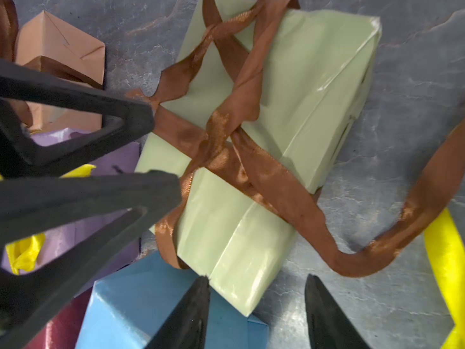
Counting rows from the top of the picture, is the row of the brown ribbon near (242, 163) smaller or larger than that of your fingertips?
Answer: smaller
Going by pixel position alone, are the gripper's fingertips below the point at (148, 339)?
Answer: no
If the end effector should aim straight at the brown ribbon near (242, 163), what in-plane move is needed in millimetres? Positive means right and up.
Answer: -9, 33
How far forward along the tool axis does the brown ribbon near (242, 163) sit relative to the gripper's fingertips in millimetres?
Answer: 54
